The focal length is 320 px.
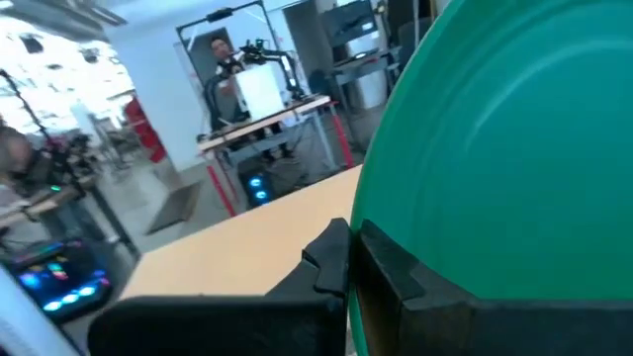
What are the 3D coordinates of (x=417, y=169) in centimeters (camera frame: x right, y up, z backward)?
(3.8, 0.4, -12.3)

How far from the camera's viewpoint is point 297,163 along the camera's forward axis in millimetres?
3380

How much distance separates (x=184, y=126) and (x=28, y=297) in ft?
11.600

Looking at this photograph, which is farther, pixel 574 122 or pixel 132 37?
pixel 132 37

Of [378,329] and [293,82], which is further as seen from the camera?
[293,82]

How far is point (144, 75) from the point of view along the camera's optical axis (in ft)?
14.174

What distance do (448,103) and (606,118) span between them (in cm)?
6.9

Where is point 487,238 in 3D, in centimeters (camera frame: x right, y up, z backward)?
(6.9, -2.4, -13.1)

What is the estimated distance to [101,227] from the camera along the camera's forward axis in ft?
9.370

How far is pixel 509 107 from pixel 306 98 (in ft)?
9.250

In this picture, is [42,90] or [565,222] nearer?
[565,222]

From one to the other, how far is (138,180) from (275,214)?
4813 millimetres

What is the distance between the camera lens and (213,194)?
3.647 metres

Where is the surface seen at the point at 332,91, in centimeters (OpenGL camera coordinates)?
(12.9, 85.4, -306.4)

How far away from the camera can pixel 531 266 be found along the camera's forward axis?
13.3 centimetres

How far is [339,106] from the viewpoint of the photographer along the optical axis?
3099mm

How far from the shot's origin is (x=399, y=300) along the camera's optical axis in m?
0.062

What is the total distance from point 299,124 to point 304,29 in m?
1.743

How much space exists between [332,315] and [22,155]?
3469mm

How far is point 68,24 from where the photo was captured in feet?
12.349

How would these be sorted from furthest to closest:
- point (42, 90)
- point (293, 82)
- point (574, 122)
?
point (42, 90)
point (293, 82)
point (574, 122)

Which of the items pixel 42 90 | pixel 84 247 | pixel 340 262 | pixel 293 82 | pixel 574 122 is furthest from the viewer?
pixel 42 90

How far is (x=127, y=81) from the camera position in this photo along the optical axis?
4.329 m
